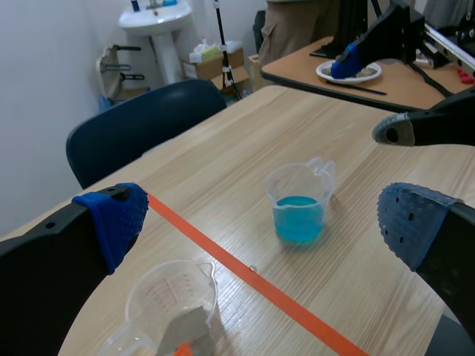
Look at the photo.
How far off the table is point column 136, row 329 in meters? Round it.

0.08 metres.

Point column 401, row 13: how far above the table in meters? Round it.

0.28 metres.

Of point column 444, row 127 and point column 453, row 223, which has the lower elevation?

Point column 444, row 127.

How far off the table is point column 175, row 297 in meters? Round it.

0.03 metres.

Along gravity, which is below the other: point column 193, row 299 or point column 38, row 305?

Point column 193, row 299.

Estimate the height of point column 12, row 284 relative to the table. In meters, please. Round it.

0.31 metres.

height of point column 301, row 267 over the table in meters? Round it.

0.00 metres.

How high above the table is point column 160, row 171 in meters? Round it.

0.00 metres.

